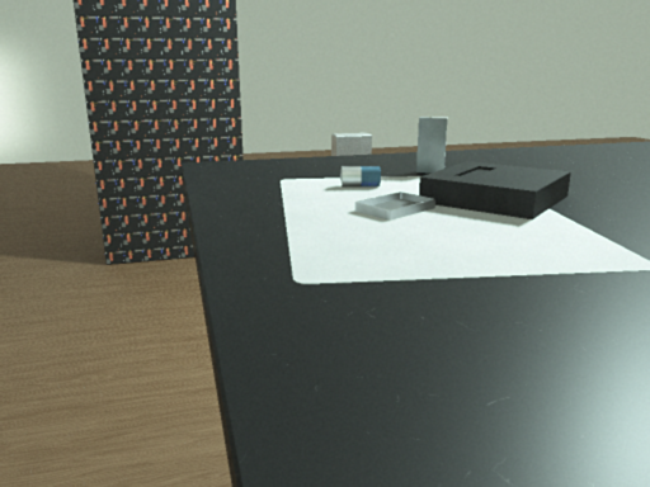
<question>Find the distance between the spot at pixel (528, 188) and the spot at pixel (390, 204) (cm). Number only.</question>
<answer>15</answer>
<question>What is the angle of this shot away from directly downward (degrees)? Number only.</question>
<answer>72</answer>
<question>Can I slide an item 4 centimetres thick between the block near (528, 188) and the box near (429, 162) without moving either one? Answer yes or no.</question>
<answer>Yes</answer>
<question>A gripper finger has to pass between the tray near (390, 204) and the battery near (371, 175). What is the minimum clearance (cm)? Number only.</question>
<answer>7</answer>
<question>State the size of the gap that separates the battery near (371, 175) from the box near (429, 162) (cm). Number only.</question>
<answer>10</answer>
